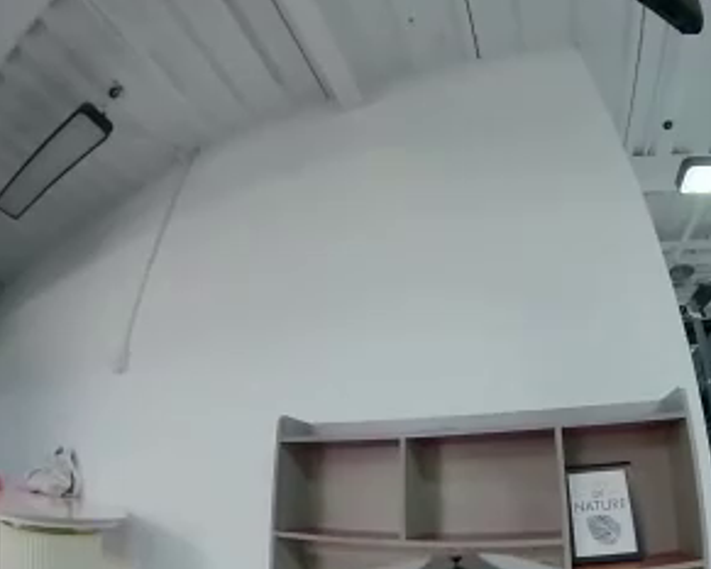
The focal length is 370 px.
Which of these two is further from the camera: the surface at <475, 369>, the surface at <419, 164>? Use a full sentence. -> Between the surface at <419, 164> and the surface at <475, 369>, the one that lies farther from the camera is the surface at <419, 164>.
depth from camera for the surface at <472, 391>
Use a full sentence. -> The estimated depth of the surface at <472, 391> from the camera is 0.81 m.
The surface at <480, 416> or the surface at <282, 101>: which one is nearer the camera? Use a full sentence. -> Of the surface at <282, 101> and the surface at <480, 416>, the one nearer the lens is the surface at <480, 416>.
